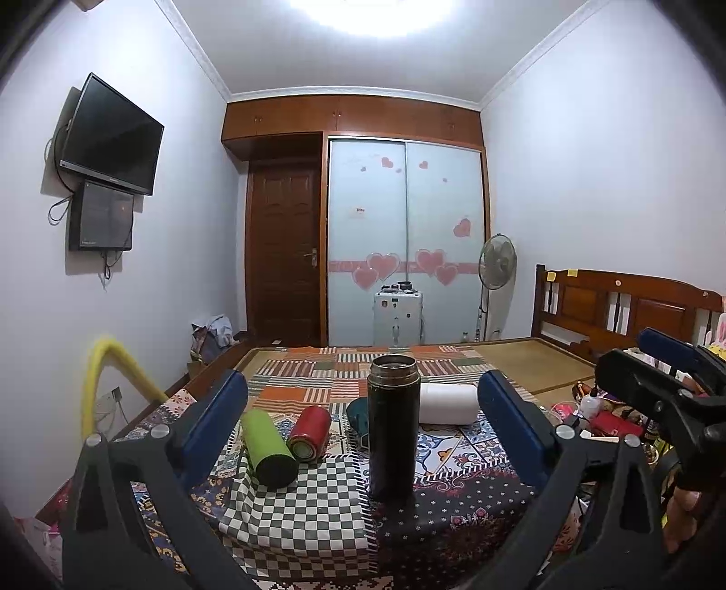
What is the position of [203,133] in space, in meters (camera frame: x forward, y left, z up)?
(1.741, 1.317, 1.310)

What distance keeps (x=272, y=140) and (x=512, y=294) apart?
2.569m

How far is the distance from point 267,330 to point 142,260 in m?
1.894

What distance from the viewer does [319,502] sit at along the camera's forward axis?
0.297 meters

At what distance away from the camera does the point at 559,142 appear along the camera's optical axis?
127.8 cm

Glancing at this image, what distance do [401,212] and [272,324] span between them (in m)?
1.830

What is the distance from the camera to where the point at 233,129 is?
82.84 inches

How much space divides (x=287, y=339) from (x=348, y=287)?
1.088 metres

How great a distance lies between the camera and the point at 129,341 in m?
1.075

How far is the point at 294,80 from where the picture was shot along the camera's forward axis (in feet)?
6.315

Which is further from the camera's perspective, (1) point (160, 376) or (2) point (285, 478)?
(1) point (160, 376)

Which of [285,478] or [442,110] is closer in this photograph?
[285,478]

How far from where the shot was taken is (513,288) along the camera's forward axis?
206.1cm

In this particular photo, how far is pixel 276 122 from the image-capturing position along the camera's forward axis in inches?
84.13

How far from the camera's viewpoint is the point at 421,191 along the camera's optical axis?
92.37 inches

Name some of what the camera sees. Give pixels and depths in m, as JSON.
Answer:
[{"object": "green cup", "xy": [268, 447], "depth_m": 0.338}, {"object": "counter", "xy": [318, 522], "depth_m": 0.256}, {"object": "white cup", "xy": [447, 404], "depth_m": 0.475}, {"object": "smaller red cup", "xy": [311, 427], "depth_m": 0.417}, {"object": "black cup", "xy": [393, 427], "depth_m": 0.287}]

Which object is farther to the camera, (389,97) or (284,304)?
(284,304)

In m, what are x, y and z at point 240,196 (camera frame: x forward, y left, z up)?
(2.791, 1.386, 1.086)
